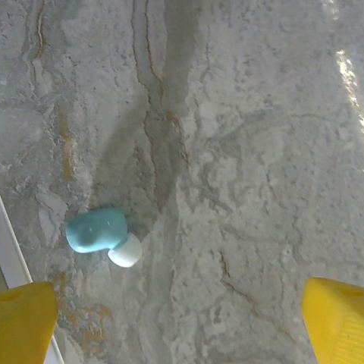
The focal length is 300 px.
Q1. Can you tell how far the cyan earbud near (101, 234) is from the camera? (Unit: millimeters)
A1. 102 millimeters

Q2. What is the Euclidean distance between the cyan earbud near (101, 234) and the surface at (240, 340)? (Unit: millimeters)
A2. 69 millimeters

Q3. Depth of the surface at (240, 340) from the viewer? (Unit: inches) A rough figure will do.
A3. 5 inches

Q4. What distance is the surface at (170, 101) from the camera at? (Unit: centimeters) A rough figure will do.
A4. 11 centimeters

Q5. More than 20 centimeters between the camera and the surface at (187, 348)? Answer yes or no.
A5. No

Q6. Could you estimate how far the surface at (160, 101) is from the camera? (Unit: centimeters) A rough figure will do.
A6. 11 centimeters

